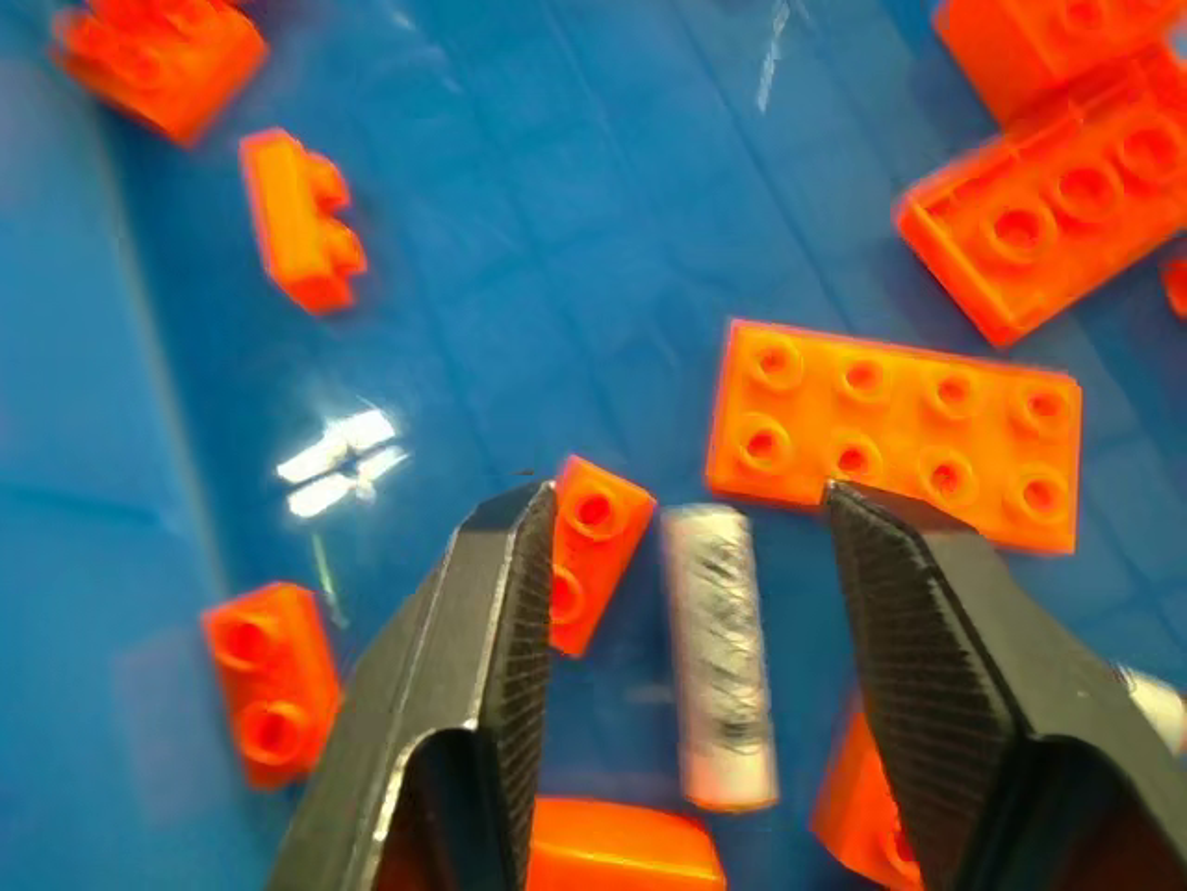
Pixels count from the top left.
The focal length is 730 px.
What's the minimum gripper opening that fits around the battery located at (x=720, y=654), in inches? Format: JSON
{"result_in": 0.6}
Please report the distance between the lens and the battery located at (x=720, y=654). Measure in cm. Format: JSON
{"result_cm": 11.9}
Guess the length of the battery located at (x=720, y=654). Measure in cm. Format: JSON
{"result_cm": 4.9}
